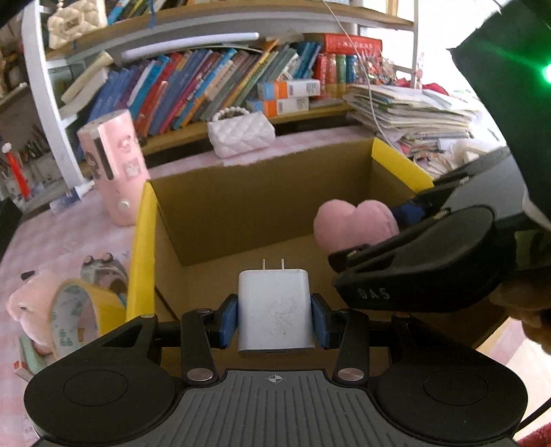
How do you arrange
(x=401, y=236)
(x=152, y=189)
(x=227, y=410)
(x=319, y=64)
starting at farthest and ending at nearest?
1. (x=319, y=64)
2. (x=152, y=189)
3. (x=401, y=236)
4. (x=227, y=410)

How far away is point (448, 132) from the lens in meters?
0.466

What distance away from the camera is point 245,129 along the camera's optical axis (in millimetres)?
474

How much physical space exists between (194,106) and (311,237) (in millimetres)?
444

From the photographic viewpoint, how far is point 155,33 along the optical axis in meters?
0.400

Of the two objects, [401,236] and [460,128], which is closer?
[401,236]

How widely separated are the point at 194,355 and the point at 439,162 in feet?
1.849

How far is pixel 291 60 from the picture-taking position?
53.3 centimetres

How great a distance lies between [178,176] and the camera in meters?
0.219

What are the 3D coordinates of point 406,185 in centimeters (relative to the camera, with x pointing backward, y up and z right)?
(-23.0, 5.2, 12.9)

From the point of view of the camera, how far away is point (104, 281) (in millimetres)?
232

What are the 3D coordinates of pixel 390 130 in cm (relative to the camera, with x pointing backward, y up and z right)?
(-46.8, 22.3, 23.7)

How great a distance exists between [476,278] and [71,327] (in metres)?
0.319

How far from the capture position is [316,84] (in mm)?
548

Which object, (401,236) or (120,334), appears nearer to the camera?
(120,334)

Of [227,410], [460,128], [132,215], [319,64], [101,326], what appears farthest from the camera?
[319,64]

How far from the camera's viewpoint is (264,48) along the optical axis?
49.8cm

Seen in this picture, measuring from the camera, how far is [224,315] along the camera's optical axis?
10.8cm

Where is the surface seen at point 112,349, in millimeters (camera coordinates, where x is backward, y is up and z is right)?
(-63, -35, -52)

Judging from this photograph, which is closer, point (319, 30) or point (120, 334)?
point (120, 334)

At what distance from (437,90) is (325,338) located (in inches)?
34.53

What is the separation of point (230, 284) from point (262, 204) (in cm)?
9.2

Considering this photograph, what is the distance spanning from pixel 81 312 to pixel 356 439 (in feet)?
0.950
